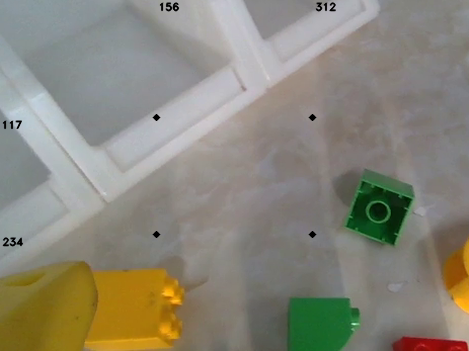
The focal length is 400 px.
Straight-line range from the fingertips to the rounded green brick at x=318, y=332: 10.2 centimetres.
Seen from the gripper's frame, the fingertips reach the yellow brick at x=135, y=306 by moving 7.2 centimetres to the left, 7.8 centimetres down and 6.1 centimetres forward.
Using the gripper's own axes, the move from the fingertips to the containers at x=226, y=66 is 4.2 centimetres to the left, 0.3 centimetres up and 17.8 centimetres forward.
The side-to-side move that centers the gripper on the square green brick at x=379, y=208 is 5.0 centimetres to the right.
